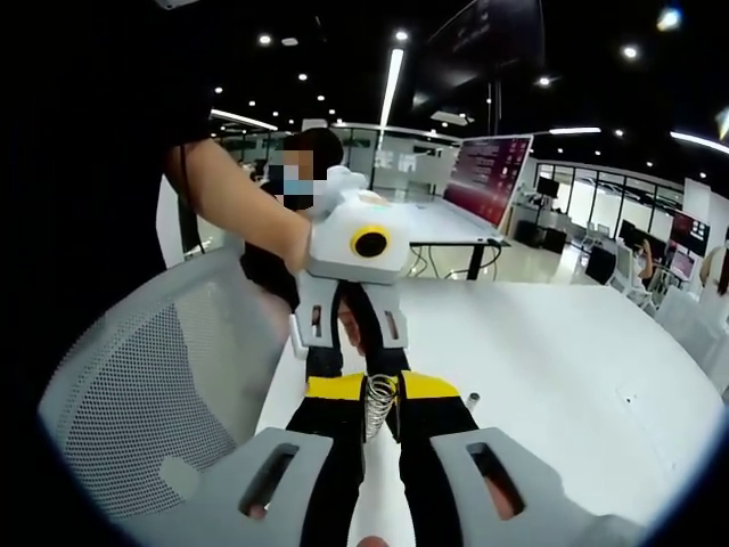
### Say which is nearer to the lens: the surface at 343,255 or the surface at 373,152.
the surface at 343,255

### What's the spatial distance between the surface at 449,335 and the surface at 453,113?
5.40 m

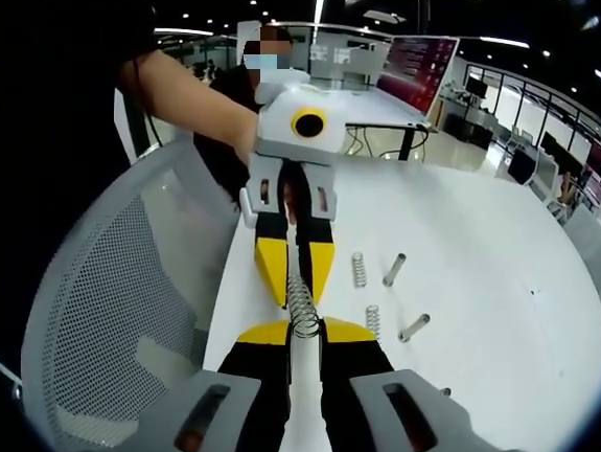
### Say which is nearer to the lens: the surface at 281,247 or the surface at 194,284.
the surface at 281,247

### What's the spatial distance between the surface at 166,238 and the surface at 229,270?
0.10 m

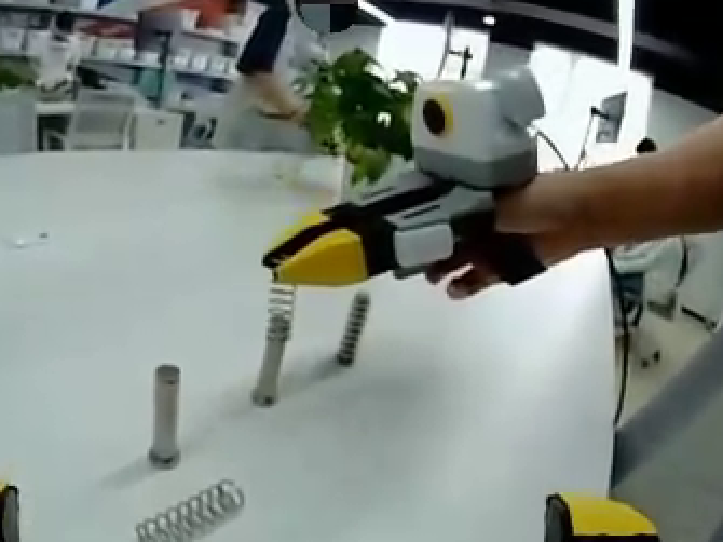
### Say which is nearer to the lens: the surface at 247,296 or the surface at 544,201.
the surface at 544,201

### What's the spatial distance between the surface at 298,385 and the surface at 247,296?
0.14 m

